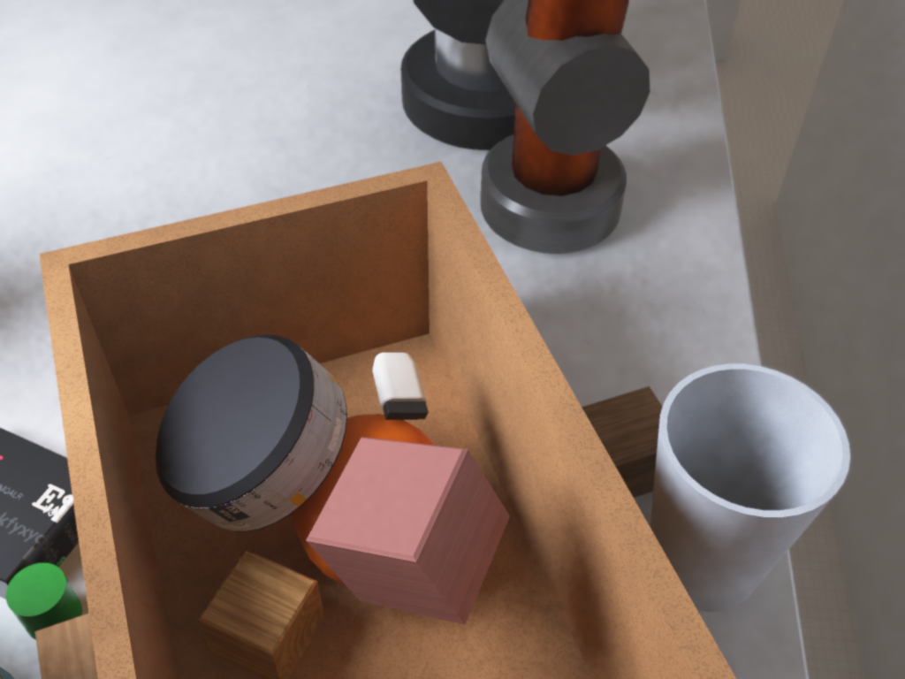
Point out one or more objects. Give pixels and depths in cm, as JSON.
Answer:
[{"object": "block", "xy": [411, 528], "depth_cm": 35.3}, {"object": "cup", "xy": [745, 463], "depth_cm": 47.1}]

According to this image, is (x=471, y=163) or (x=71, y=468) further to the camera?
(x=471, y=163)

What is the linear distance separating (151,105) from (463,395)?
364 millimetres

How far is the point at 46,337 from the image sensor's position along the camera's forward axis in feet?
1.92

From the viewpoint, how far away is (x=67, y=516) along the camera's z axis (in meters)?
0.48

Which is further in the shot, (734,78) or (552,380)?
(734,78)

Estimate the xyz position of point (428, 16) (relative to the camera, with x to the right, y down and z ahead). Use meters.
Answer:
(-0.016, -0.209, 0.637)

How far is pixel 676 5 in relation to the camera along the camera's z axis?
32.83 inches

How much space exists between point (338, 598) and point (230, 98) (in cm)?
42.3

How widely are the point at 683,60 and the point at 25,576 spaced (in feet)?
1.97

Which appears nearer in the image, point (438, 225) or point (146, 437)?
point (438, 225)

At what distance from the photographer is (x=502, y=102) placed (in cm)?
68.3

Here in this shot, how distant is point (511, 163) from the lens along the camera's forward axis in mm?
640

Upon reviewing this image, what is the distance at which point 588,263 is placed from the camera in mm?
629

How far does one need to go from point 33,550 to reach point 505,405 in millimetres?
232

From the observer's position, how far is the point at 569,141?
570 mm

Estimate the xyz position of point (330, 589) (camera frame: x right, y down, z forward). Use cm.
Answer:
(-5.9, 12.1, 47.7)

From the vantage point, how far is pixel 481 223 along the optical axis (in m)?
0.65
